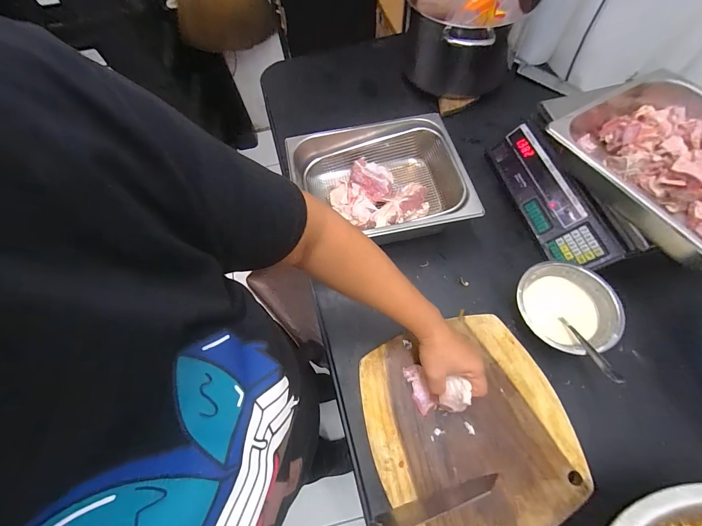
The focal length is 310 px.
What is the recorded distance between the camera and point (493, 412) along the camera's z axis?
18.38 inches

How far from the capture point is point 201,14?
3.715 ft

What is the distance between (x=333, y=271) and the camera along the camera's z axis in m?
0.35

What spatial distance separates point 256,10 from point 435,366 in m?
1.32

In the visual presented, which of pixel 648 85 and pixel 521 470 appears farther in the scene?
pixel 648 85

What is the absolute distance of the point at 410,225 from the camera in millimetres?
534

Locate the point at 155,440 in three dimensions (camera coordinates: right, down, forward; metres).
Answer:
(-0.101, 0.092, 0.161)

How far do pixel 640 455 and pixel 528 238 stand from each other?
368 mm

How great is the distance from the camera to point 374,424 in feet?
1.53

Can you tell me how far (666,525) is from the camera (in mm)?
355

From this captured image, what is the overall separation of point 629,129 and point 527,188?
0.550ft

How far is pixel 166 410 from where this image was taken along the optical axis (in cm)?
16.2

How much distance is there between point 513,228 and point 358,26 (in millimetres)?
939

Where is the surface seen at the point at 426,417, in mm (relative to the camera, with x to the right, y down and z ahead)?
(114, 232, 465)

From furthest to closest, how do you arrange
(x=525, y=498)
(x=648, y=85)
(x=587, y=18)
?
(x=587, y=18)
(x=648, y=85)
(x=525, y=498)

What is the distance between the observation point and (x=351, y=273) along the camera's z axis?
343 mm

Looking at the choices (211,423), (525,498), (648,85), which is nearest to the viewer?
(211,423)

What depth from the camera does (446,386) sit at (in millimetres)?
414

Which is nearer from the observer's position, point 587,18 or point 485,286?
point 485,286

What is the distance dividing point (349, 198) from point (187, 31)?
106.7 centimetres

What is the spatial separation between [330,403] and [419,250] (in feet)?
2.63

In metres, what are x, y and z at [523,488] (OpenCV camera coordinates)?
(0.235, 0.307, 0.421)

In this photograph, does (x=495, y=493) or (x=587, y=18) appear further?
(x=587, y=18)
